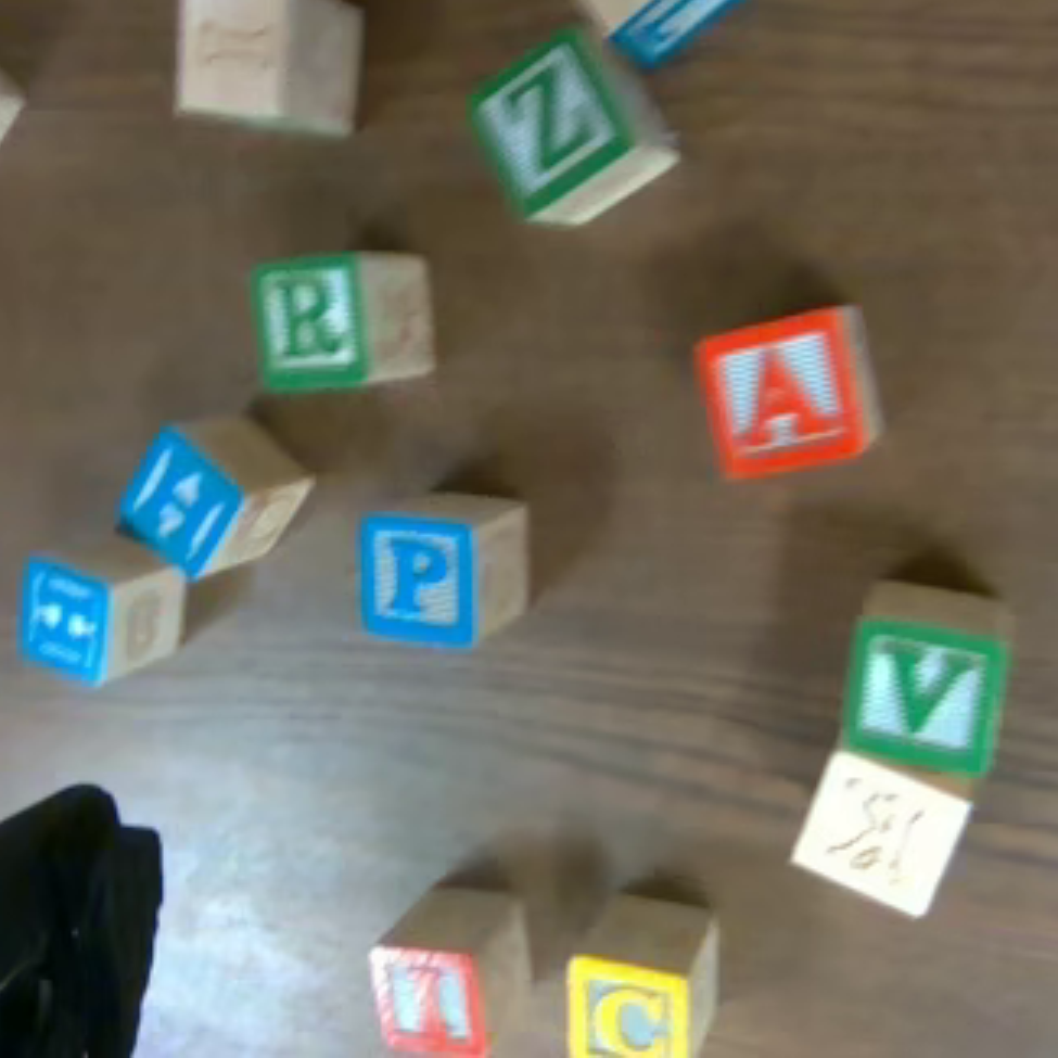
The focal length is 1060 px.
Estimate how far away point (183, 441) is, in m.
0.267
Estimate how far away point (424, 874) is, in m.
0.303
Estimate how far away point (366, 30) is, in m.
0.267
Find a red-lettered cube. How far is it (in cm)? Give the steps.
Pixel: (779, 369)
Endpoints: (775, 323), (805, 466)
Apparent size = √((805 − 775)² + (466 − 323)²) = 146 px
Physical size ≈ 3.0 cm
Distance from the camera = focal length × physical size ÷ apparent size = 1060 × 3.0 ÷ 146 = 21.8 cm
